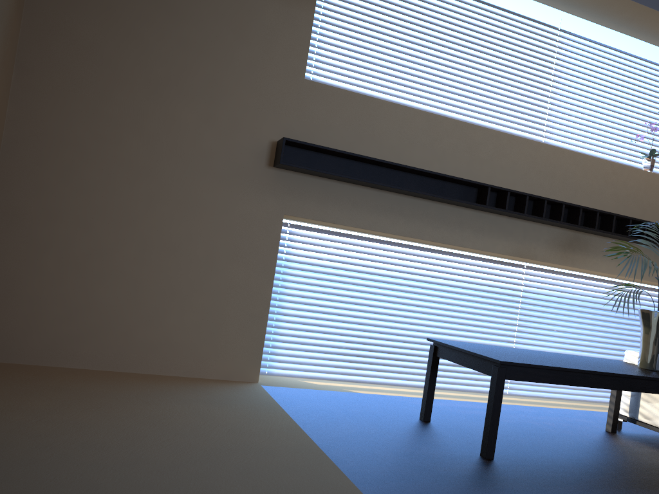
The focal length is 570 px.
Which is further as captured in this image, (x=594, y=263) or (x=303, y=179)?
(x=594, y=263)

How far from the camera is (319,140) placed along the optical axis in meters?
4.78

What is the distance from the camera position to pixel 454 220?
17.2 ft

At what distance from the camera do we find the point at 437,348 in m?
4.19

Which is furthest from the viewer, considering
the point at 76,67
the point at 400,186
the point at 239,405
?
the point at 400,186

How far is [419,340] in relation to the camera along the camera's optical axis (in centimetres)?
557

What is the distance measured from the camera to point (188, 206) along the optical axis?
444cm

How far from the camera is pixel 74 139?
416 cm

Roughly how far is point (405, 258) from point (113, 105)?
288cm

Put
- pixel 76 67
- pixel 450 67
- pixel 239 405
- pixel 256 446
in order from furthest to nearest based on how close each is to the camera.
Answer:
pixel 450 67 > pixel 76 67 > pixel 239 405 > pixel 256 446

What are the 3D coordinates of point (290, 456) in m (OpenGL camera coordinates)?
(-0.20, -1.01, -2.96)

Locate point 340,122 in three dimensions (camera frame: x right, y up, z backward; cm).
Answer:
(9, 118, -484)

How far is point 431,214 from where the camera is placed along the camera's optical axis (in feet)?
16.9

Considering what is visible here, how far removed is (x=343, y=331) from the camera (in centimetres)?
530

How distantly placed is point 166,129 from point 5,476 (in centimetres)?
283

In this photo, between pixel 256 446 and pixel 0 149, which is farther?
pixel 0 149

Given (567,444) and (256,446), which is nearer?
(256,446)

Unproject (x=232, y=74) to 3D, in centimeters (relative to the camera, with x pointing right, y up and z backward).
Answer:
(-77, 149, -453)

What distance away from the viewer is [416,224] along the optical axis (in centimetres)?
511

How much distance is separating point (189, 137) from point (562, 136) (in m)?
3.92

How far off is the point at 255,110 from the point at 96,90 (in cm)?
119

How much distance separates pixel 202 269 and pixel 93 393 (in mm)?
1278

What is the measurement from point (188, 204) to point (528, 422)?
10.8 ft
